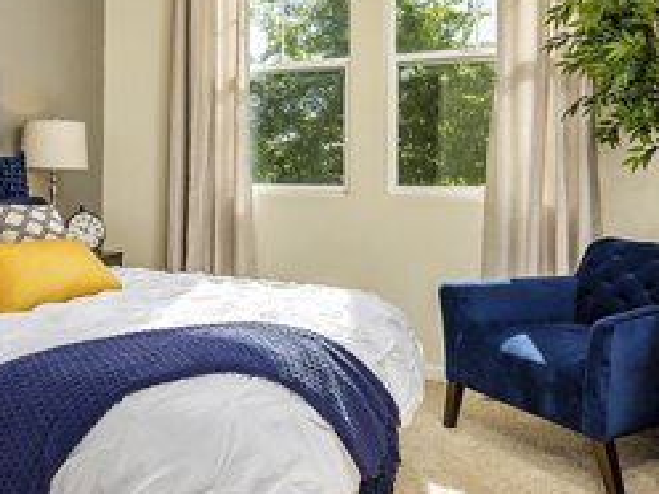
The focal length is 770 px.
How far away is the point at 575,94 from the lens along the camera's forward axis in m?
3.71

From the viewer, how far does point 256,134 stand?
4430mm

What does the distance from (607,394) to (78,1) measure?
3.41 meters

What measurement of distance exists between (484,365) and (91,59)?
288 centimetres

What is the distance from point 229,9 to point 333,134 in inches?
36.2

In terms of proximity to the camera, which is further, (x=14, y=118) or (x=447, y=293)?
(x=14, y=118)

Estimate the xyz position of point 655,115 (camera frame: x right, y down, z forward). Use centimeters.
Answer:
(120, -52, 315)

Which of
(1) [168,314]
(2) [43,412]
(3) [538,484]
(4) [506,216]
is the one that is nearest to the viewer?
(2) [43,412]

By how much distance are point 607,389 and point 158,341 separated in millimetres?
1529

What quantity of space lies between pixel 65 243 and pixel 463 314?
1556mm

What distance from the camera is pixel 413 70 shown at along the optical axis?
4.13 m

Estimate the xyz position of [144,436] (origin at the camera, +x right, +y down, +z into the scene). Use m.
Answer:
(-0.36, 0.36, 1.48)

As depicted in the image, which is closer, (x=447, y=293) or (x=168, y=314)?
(x=168, y=314)

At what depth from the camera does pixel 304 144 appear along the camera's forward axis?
4.35 m

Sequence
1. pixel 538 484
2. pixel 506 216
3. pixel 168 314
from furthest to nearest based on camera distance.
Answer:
pixel 506 216 → pixel 538 484 → pixel 168 314

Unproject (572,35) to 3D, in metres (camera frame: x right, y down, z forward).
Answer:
(0.97, -0.88, 3.31)

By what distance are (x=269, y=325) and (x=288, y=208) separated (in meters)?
2.33

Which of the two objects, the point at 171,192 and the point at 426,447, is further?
the point at 171,192

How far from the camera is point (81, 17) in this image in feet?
14.1

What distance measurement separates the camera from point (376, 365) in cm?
223

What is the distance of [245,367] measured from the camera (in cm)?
173

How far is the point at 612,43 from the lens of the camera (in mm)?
3087

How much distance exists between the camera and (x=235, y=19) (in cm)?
420
